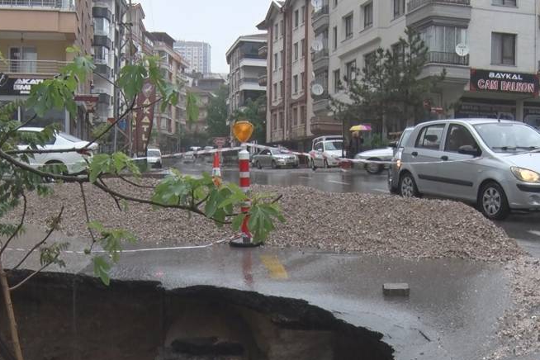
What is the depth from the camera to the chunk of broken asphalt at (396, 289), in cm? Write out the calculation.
Opposite edges: (382, 289), (410, 289)
Physical span across the line of sight ~ 22.4 cm
Span in pixels = 410 - 382 = 28 px
Focal length ~ 750 px
Distance = focal length * physical span / span in pixels = 750 * 22.4 / 28 = 600.0 cm
